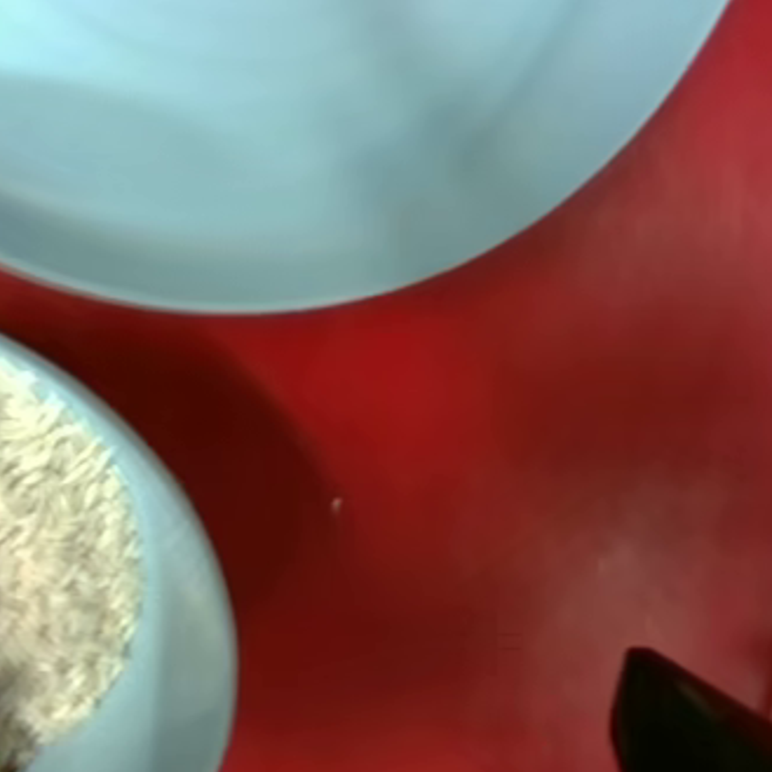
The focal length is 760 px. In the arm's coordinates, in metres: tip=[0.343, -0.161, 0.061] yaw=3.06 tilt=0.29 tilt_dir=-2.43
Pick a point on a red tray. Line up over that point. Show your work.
Red tray: at (576, 454)
Going straight down, the gripper lands at: (228, 496)
Error right in the picture: about 0.081 m
Error up in the picture: about 0.005 m
Picture right, in the arm's axes = (cos(yaw), sin(yaw)) = (cos(3.06), sin(3.06)) = (-0.997, 0.082)
Picture up, in the arm's axes = (-sin(yaw), cos(yaw)) = (-0.082, -0.997)
Move = error right * picture right + error up * picture up = 0.081 * (-0.997, 0.082) + 0.005 * (-0.082, -0.997) = (-0.081, 0.002) m
Goal = tip + move = (0.343, -0.161) + (-0.081, 0.002) = (0.262, -0.159) m
Length of the move = sqrt((-0.081)^2 + 0.002^2) = 0.081 m
Already lined up (within 0.02 m)? 0.081 >= 0.02, so no
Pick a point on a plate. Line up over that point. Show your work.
Plate: at (186, 151)
Going straight down, the gripper lands at: (228, 496)
Error right in the picture: about -0.008 m
Error up in the picture: about 0.070 m
Picture right, in the arm's axes = (cos(yaw), sin(yaw)) = (cos(3.06), sin(3.06)) = (-0.997, 0.082)
Picture up, in the arm's axes = (-sin(yaw), cos(yaw)) = (-0.082, -0.997)
Move = error right * picture right + error up * picture up = -0.008 * (-0.997, 0.082) + 0.070 * (-0.082, -0.997) = (0.002, -0.070) m
Goal = tip + move = (0.343, -0.161) + (0.002, -0.070) = (0.345, -0.231) m
Length of the move = sqrt(0.002^2 + (-0.070)^2) = 0.070 m
Already lined up (within 0.02 m)? 0.070 >= 0.02, so no
